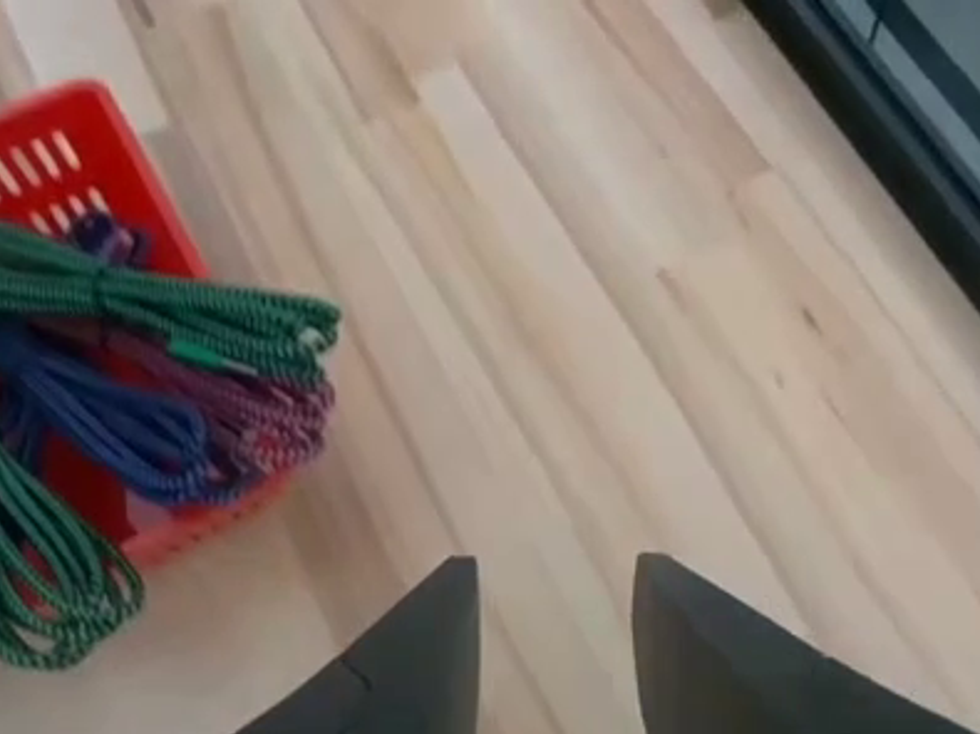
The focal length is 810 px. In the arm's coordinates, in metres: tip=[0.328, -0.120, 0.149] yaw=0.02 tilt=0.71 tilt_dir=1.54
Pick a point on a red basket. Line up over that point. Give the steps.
Red basket: at (75, 150)
Where the gripper would land: (498, 681)
Gap right in the picture: about -0.145 m
Gap up in the picture: about 0.169 m
Picture right, in the arm's axes = (cos(yaw), sin(yaw)) = (cos(0.02), sin(0.02)) = (1.000, 0.020)
Picture up, in the arm's axes = (-sin(yaw), cos(yaw)) = (-0.020, 1.000)
Move = gap right * picture right + gap up * picture up = -0.145 * (1.000, 0.020) + 0.169 * (-0.020, 1.000) = (-0.148, 0.166) m
New position = tip + move = (0.328, -0.120) + (-0.148, 0.166) = (0.180, 0.046) m
Length of the move = sqrt((-0.148)^2 + 0.166^2) = 0.222 m
Lined up before moving (within 0.02 m)? 0.222 >= 0.02, so no
